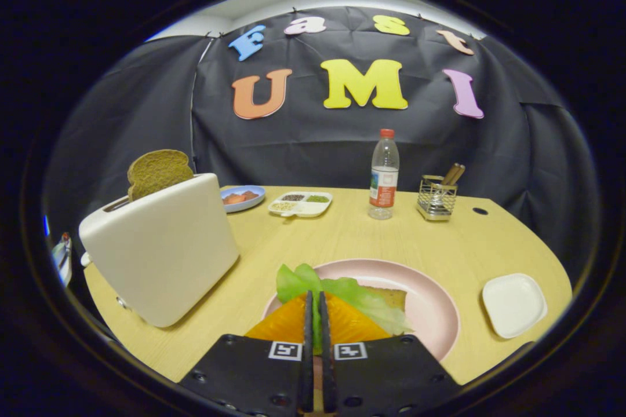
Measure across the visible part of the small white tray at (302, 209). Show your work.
Actual size ~ 16.9 cm
Edge pixels: (269, 204), (329, 204)
Apparent size = 329 - 269 = 60 px
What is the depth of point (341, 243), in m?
0.339
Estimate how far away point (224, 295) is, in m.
0.201
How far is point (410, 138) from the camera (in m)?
0.652
